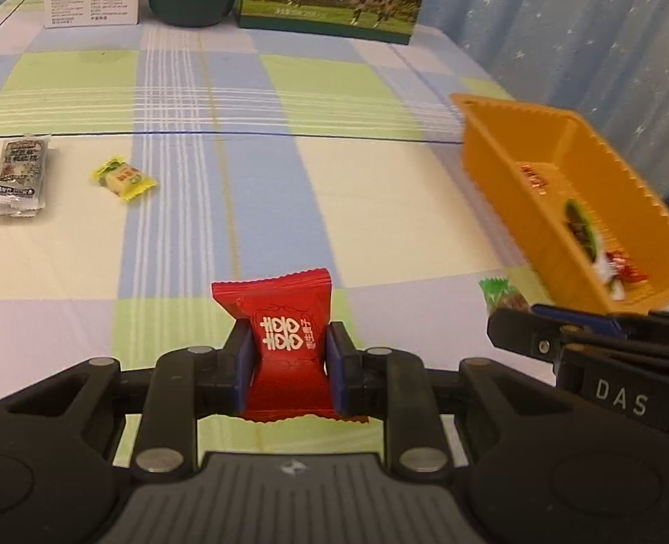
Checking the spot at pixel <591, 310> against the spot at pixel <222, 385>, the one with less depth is the spot at pixel <222, 385>.
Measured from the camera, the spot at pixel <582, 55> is 86.0 centimeters away.
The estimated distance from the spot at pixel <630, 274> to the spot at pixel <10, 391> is 51.0 centimeters.
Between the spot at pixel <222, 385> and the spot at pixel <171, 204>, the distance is 25.0 centimeters.
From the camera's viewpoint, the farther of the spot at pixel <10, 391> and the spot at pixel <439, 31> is the spot at pixel <439, 31>.
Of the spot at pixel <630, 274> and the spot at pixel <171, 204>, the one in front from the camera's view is the spot at pixel <171, 204>.
